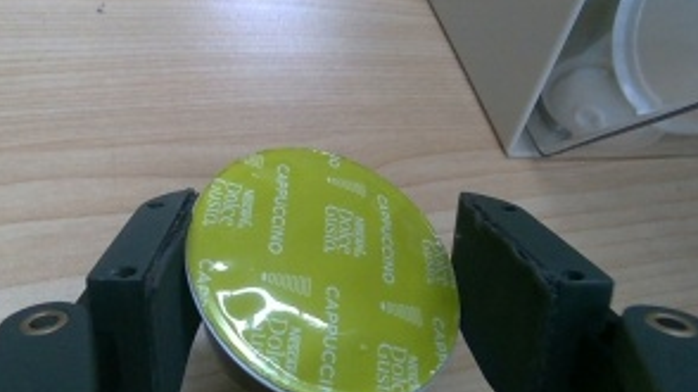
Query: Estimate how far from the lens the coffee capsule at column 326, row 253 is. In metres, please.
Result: 0.082 metres
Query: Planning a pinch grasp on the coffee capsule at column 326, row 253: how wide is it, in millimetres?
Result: 47 millimetres
